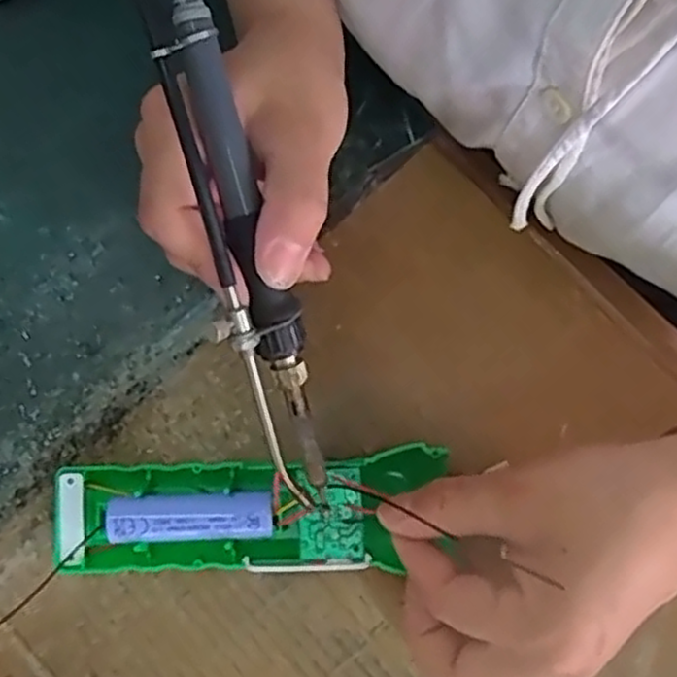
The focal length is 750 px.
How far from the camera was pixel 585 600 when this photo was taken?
9.39 inches

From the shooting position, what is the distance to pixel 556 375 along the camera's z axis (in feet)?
1.122

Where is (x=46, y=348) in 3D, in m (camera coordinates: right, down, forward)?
(-0.130, 0.004, 0.325)

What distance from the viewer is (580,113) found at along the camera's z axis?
0.239 m

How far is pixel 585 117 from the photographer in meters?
0.237

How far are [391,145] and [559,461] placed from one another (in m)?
0.169

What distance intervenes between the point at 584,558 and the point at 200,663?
0.165 m

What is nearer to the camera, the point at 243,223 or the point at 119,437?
the point at 243,223

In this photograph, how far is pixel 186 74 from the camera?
9.16 inches

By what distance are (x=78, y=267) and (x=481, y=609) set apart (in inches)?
8.62

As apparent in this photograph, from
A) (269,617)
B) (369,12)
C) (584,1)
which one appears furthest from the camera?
(269,617)

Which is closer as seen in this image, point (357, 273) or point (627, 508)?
point (627, 508)

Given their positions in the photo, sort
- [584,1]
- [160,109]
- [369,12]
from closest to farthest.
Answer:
1. [584,1]
2. [160,109]
3. [369,12]

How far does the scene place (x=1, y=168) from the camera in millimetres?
330

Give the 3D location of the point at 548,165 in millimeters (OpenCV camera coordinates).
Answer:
(73, -61, 265)

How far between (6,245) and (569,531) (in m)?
0.260

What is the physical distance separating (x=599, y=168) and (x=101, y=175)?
214 millimetres

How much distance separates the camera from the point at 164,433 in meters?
0.321

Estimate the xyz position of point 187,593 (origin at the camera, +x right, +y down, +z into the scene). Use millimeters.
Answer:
(-64, 107, 314)

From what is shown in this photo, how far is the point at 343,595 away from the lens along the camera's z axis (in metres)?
0.322

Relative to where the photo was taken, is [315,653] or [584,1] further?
[315,653]

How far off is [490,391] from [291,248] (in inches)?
5.37

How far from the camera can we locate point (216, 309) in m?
0.336
